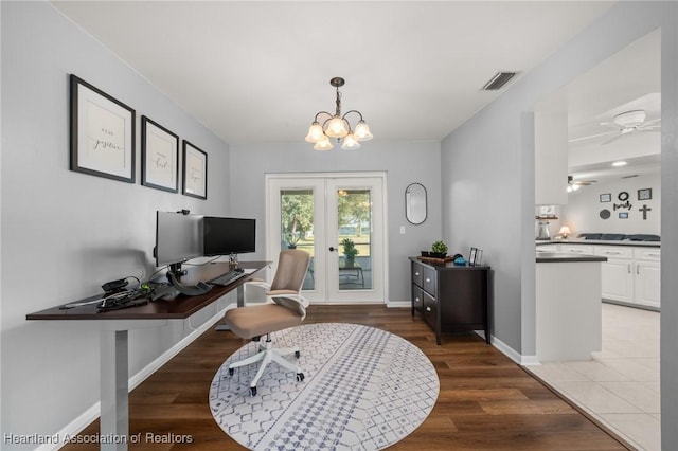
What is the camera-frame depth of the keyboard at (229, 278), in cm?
223.6
